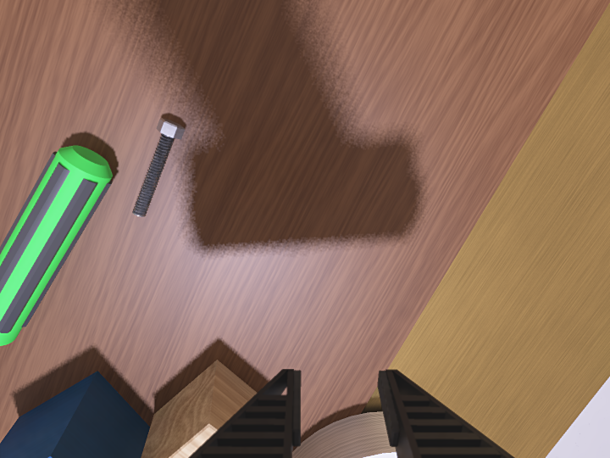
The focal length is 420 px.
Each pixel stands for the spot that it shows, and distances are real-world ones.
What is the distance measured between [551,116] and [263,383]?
0.16 meters

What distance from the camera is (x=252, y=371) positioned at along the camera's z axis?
0.608ft

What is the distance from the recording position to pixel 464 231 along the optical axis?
0.18m

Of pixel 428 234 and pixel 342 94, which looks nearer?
pixel 342 94

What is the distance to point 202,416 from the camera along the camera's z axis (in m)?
0.15

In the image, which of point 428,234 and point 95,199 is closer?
point 95,199

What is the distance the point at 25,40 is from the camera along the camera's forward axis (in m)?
0.14

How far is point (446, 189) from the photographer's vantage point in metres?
0.17

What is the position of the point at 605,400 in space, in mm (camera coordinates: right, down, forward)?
(936, 535, 1319)

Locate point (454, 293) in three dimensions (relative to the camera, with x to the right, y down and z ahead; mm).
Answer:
(66, 28, 188)

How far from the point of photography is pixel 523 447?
0.22 meters

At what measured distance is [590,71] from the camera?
0.543ft

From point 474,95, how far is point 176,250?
129 millimetres

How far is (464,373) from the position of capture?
20.2 centimetres

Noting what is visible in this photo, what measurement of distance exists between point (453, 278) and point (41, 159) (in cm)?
16.9

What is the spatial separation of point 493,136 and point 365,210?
0.189ft
